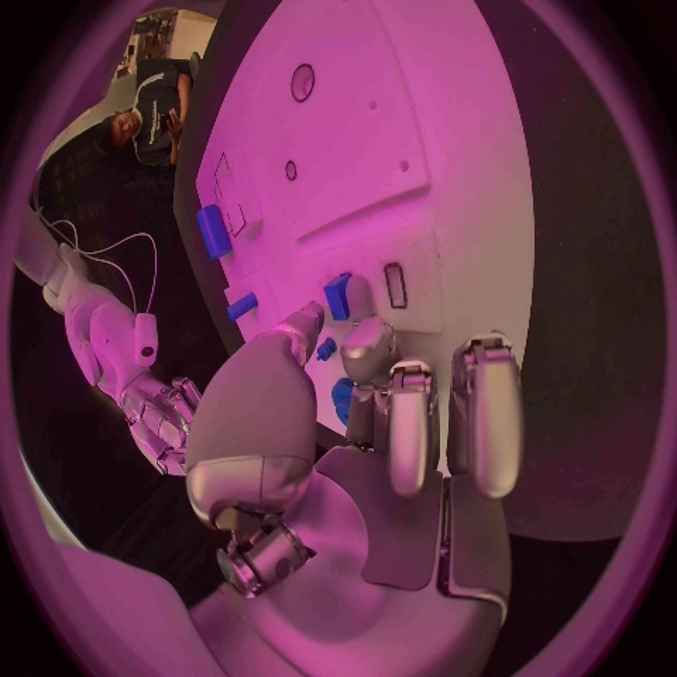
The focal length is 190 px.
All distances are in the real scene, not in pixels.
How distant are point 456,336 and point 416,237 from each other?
5.7cm

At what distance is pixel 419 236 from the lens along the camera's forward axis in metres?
0.095

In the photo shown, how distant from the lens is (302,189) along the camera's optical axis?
0.123 m

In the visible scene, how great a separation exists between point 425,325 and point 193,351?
1153 mm

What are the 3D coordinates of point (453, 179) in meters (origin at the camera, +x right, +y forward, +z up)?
(0.057, 0.075, 0.065)

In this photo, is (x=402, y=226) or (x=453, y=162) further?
(x=402, y=226)

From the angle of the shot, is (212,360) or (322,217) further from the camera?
(212,360)

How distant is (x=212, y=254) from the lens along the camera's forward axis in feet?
0.712

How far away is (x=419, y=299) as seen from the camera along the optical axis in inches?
4.38

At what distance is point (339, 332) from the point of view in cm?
18.0

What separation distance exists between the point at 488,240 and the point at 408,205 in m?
0.047

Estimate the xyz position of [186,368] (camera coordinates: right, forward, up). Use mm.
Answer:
(-832, 826, -133)

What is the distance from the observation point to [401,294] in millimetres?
116

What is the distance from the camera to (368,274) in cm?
12.3

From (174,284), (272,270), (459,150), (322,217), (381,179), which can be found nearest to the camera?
(459,150)

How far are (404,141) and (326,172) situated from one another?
0.053 m

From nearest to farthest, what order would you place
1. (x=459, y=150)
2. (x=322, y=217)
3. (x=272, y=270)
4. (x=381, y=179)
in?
(x=459, y=150), (x=381, y=179), (x=322, y=217), (x=272, y=270)

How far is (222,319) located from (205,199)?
267 millimetres

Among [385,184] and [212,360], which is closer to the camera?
[385,184]

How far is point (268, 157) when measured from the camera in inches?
5.03

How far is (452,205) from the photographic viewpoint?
0.265ft

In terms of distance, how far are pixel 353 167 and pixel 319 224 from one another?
1.69 inches

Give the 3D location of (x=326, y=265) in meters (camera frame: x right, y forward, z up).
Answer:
(-0.011, 0.142, 0.044)
